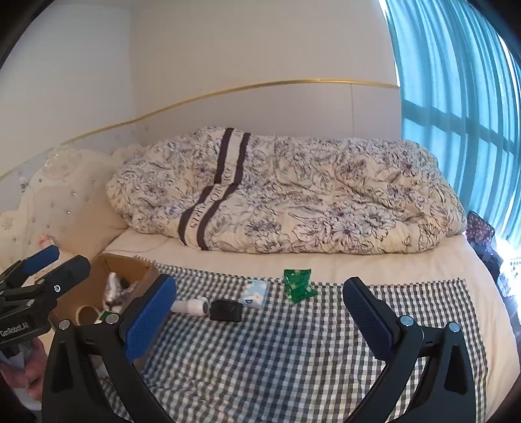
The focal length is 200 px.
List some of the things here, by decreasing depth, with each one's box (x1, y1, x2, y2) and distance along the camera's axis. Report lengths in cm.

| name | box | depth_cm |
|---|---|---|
| floral comforter | [106, 127, 466, 254] | 82.9 |
| light blue floral packet | [239, 280, 269, 309] | 44.3 |
| green plastic packet | [283, 269, 317, 304] | 44.2 |
| tape roll | [170, 297, 209, 316] | 41.2 |
| black wallet | [209, 299, 243, 322] | 40.3 |

